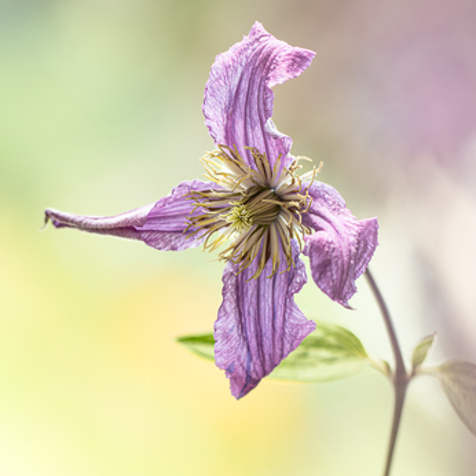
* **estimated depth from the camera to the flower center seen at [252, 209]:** 0.150 meters
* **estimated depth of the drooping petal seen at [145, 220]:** 0.149 meters
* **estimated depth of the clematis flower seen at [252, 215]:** 0.151 meters
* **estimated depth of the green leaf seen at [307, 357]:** 0.173 meters
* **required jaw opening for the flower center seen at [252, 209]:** 0.027 meters
